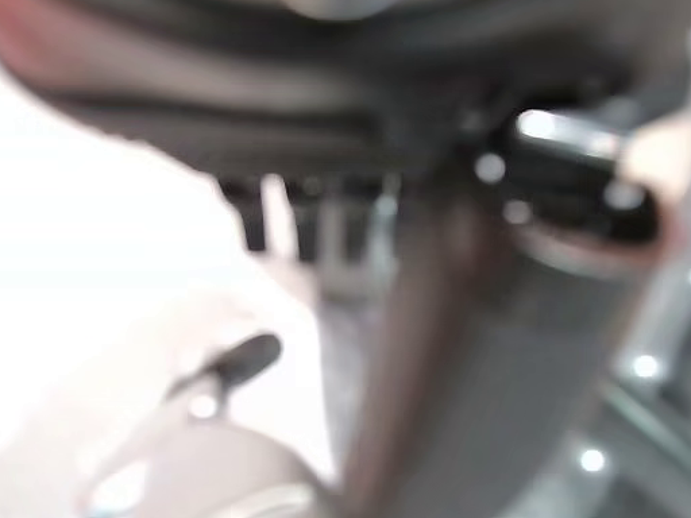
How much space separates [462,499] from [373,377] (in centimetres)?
2.9

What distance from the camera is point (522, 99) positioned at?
52 mm

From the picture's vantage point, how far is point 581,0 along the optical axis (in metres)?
0.043

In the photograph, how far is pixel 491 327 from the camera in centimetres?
5.7

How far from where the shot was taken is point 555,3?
4.3 centimetres

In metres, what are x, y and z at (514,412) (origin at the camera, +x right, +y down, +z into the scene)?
(0.026, 0.024, 0.062)

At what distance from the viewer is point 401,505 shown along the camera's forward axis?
3.16 inches

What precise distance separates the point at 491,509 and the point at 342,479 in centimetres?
3.5

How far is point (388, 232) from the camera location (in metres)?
0.111

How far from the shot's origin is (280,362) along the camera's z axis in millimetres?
586

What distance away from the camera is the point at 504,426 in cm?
6.4

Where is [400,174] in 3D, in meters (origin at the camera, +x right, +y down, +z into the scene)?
(0.008, -0.013, 0.065)

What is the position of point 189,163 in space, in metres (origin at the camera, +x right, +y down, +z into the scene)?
(-0.026, -0.016, 0.069)

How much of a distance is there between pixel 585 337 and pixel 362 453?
0.050m

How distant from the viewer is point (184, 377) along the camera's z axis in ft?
1.734

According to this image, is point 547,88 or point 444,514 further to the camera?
point 444,514

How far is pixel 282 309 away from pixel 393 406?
1.784 feet

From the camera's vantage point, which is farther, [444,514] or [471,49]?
[444,514]

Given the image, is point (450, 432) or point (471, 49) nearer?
point (471, 49)

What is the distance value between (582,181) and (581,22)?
2.3 centimetres
